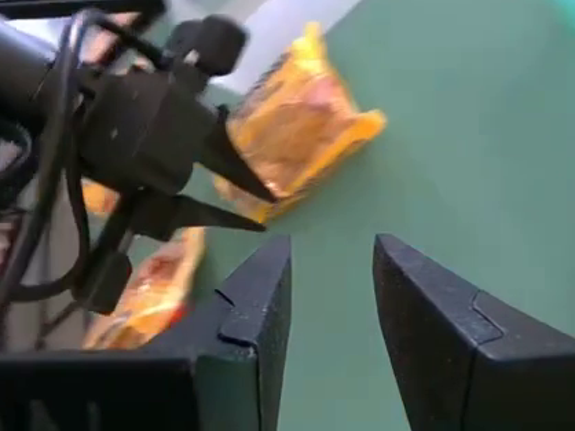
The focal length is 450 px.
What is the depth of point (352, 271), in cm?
30.2
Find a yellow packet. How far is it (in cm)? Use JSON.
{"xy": [300, 127], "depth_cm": 31.0}
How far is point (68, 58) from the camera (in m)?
0.22
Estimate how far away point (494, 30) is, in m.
0.30
